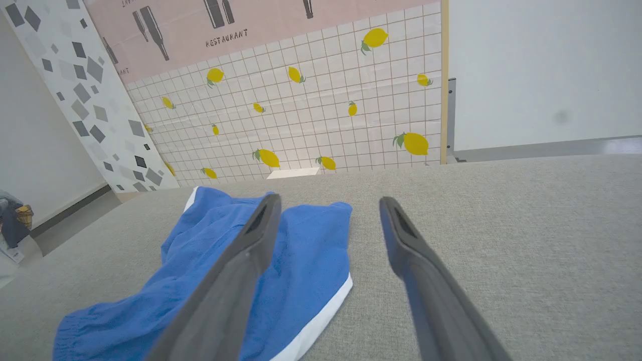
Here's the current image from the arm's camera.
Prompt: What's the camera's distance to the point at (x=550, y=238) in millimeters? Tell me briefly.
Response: I'd estimate 222 mm.

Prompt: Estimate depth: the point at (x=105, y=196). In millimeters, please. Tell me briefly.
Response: Maybe 1682 mm.

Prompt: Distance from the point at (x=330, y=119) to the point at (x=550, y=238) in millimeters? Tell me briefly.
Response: Close to 746 mm.

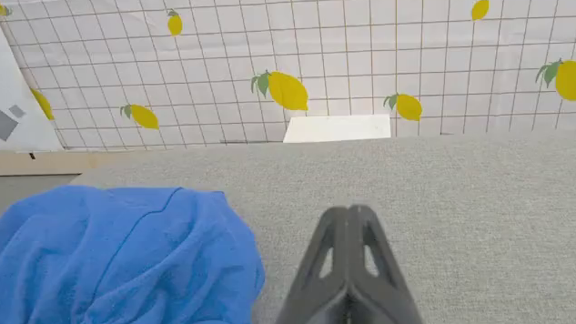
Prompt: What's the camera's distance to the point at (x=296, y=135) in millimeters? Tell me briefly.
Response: I'd estimate 929 mm.

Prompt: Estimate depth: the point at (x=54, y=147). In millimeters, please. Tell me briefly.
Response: Maybe 1127 mm.

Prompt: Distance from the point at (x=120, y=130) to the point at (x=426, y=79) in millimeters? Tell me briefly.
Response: Close to 695 mm.

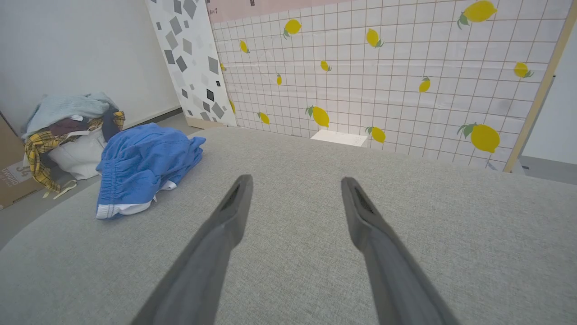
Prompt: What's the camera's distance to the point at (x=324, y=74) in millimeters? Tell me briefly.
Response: I'd estimate 879 mm.

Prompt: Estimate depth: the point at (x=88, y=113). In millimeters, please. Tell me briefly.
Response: Maybe 1130 mm.

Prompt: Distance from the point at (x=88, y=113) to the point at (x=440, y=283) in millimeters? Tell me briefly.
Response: Close to 1551 mm.

